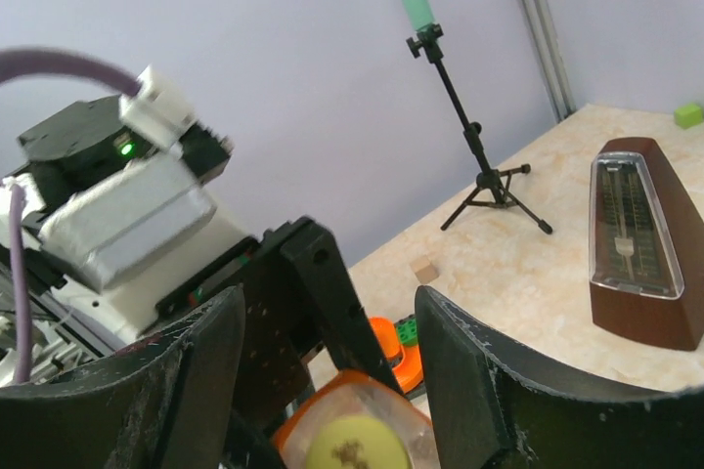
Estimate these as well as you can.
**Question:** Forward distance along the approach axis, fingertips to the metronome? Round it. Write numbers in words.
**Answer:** Fourteen centimetres

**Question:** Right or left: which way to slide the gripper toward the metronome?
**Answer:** Right

